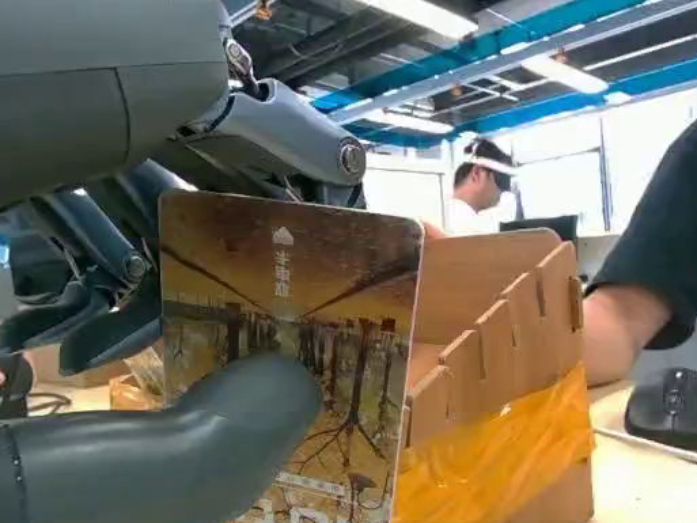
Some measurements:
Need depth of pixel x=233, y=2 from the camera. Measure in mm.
3442 mm
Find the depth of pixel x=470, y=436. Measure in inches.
8.8 in
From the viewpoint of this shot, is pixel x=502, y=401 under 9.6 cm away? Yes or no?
no
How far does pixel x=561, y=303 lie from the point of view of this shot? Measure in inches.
10.7 in
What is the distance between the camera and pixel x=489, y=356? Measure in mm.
231 mm
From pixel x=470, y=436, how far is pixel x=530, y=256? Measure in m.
0.111 m
